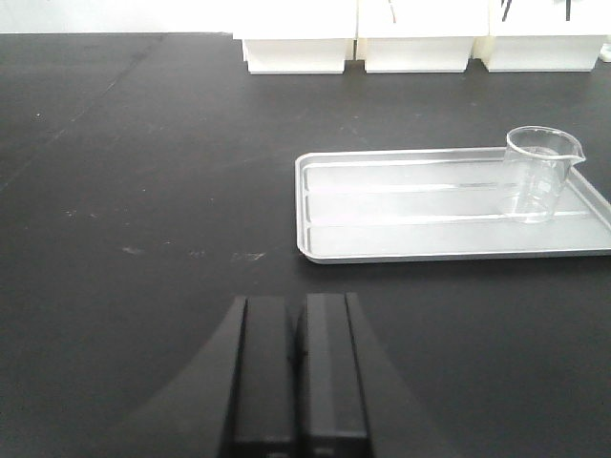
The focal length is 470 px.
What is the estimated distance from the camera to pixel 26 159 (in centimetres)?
46.9

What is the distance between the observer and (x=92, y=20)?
0.835 meters

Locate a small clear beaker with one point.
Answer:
(541,174)

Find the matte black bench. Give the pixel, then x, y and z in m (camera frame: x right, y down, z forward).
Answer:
(144, 191), at (-0.137, -0.016, 0.418)

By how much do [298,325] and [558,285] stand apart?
0.891 feet

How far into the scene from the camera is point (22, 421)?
0.245m

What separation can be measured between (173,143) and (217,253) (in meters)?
0.189

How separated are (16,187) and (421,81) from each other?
0.477 m

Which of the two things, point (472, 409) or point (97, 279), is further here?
point (97, 279)

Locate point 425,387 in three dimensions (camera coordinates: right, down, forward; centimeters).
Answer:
(6.9, 9.7, 25.6)

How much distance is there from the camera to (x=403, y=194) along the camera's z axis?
39.9cm

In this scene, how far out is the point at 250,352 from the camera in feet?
0.316

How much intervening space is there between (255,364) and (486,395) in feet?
0.669

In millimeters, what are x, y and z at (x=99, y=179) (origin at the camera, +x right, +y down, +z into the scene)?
(-184, -28, 435)

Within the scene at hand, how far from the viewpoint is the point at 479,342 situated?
27.9 cm

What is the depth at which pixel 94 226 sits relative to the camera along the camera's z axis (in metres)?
0.377

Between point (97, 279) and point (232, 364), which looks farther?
point (97, 279)

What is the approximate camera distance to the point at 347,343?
0.097 meters

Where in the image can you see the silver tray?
[401,204]

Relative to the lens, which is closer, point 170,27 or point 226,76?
point 226,76
